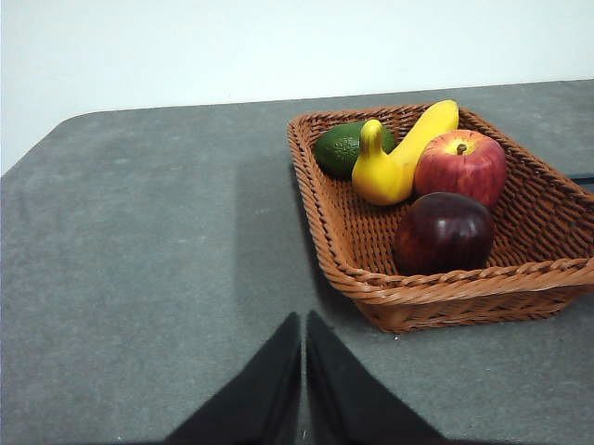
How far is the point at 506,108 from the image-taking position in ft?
2.098

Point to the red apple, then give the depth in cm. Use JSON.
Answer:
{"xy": [460, 164], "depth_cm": 32.1}

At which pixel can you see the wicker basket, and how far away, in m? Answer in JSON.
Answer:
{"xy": [427, 287], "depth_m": 0.219}

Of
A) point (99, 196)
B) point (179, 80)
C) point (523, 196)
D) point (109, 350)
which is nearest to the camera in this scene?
point (109, 350)

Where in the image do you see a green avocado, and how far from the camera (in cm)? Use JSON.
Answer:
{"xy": [345, 146], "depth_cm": 41.1}

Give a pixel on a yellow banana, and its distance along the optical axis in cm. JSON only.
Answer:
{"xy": [407, 153], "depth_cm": 37.3}

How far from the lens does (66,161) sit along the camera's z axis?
1.716 ft

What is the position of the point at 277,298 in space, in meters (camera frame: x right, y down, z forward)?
(-0.019, 0.055, 0.304)

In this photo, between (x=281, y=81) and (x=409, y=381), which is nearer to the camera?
(x=409, y=381)

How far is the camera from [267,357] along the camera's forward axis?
0.094 m

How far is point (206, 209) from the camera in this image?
41.7 centimetres

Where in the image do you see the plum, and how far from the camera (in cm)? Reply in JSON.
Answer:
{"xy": [445, 233], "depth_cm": 26.4}

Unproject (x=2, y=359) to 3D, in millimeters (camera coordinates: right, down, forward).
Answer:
(-190, 86, 266)

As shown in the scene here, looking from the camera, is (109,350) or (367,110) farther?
(367,110)

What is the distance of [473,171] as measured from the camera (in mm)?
318

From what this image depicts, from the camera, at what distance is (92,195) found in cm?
44.8

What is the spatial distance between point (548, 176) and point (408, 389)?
19.6cm

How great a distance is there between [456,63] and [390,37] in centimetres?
12.8

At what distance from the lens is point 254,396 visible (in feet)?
0.259

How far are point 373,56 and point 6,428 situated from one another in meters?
0.663

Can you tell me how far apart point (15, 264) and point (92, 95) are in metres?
0.405

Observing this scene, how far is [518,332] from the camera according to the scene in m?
0.272
